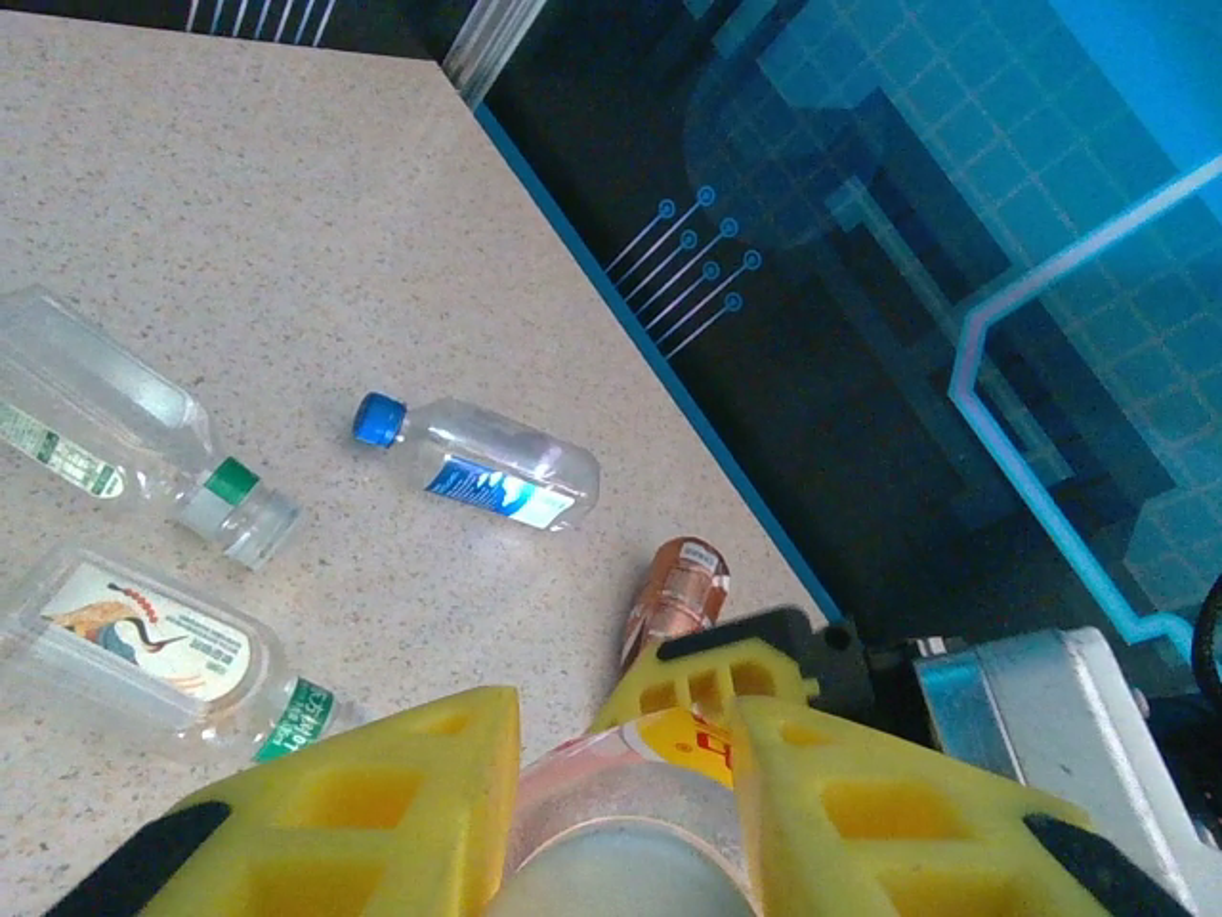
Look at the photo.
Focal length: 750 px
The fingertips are 0.324 m off the floor.
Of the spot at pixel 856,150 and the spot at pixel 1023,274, the spot at pixel 1023,274 is higher.
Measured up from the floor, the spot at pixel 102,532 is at 0.000 m.
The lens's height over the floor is 0.399 m.
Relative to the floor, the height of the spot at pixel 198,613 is 0.059 m.
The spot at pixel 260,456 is 0.000 m above the floor.
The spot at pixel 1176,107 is 0.423 m above the floor.
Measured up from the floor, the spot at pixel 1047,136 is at 0.360 m.
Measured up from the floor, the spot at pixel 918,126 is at 0.300 m.
